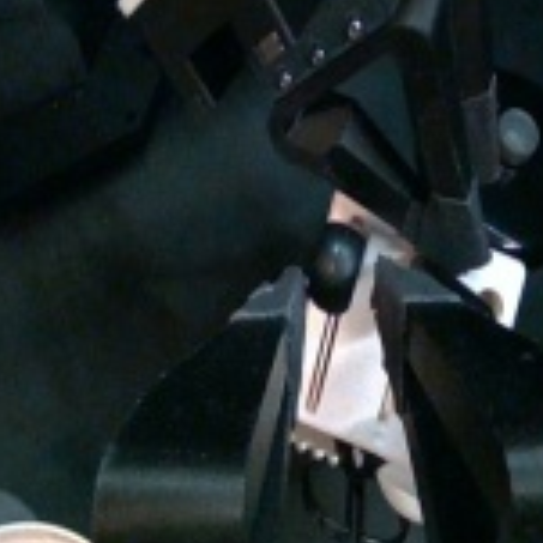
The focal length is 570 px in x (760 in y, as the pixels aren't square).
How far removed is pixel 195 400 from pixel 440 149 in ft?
0.348

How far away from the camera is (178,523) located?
73 millimetres

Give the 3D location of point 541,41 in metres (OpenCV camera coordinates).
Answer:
(0.216, -0.138, 0.430)

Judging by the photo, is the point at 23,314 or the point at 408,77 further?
the point at 23,314

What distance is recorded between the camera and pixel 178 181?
377 millimetres

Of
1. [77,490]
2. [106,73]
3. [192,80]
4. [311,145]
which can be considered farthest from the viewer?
[106,73]

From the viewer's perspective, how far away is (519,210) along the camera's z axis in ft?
1.168

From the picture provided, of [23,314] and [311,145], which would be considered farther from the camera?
[23,314]

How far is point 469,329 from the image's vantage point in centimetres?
10.1

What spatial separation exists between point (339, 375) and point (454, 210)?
0.198 ft

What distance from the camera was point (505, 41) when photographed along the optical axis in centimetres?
42.9

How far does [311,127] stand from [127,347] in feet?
0.642

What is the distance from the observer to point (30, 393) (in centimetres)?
32.3

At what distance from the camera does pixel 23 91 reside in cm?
34.5

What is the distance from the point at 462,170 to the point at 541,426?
4.10 inches

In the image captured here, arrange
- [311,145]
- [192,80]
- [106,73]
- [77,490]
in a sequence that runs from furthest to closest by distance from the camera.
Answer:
[106,73] > [77,490] > [311,145] > [192,80]

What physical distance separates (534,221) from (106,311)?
270mm

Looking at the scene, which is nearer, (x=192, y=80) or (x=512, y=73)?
(x=192, y=80)

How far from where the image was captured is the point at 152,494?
74 millimetres

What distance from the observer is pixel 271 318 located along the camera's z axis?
0.374ft

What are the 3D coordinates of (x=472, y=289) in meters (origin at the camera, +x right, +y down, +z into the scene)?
(0.071, 0.005, 0.196)

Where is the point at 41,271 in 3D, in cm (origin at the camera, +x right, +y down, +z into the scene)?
(-13.9, 0.0, 35.2)
